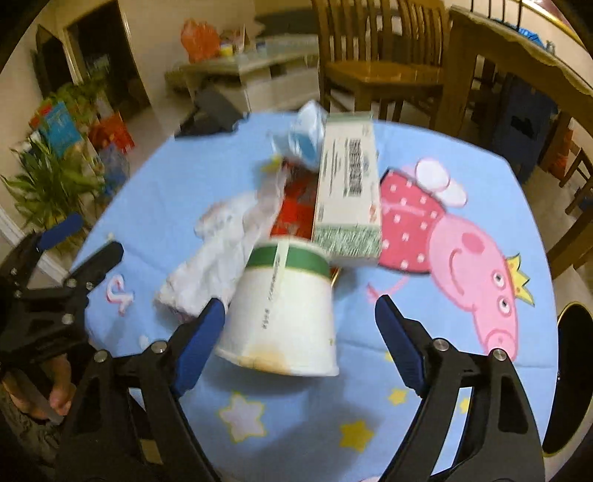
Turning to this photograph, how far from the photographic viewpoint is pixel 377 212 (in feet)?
0.50

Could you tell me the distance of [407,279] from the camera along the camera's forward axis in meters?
0.17

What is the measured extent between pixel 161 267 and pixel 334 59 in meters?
1.05

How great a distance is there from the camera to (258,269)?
12.4cm

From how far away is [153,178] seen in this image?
303 millimetres

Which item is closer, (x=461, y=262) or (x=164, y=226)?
(x=461, y=262)

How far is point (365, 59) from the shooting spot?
2.651ft

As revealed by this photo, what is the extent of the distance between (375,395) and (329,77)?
104.5 centimetres

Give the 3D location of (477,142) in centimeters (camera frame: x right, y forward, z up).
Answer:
(119.3, 107.3, 64.1)

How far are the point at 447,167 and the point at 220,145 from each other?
1.116 feet

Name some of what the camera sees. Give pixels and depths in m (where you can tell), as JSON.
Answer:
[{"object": "green band", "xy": [302, 258]}, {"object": "long white-and-green carton", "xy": [348, 192], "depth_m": 0.165}, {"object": "blue cartoon-print counter", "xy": [377, 405], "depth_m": 0.117}]

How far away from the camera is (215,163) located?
29.7 cm

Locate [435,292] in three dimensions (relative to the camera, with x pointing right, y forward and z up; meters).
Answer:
(0.113, 0.162, -0.045)

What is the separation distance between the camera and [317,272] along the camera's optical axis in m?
0.12

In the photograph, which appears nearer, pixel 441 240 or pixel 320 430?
pixel 320 430

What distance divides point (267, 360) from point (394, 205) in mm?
191

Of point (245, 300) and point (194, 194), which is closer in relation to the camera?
point (245, 300)

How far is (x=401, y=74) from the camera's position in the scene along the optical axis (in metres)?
0.64
